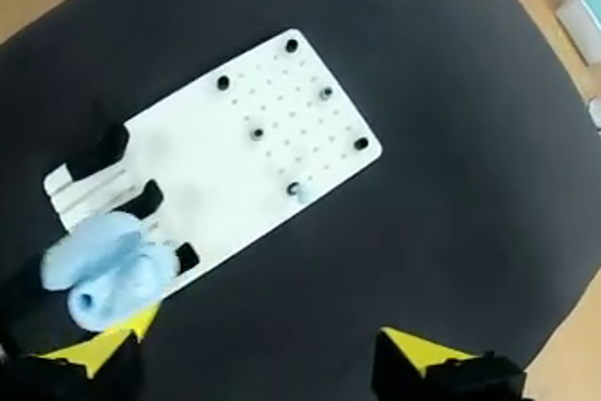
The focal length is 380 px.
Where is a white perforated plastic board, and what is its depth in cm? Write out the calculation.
Pixel: (249, 150)
Endpoints: (166, 98), (256, 238)
Size in pixels = sqrt((256 - 166)**2 + (238 - 98)**2) = 166 px
Actual size ~ 15.6 cm
Depth = focal length * actual size / size in pixels = 380 * 15.6 / 166 = 35.7 cm
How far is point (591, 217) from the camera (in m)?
0.399
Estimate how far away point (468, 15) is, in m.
0.405
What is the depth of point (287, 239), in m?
0.350
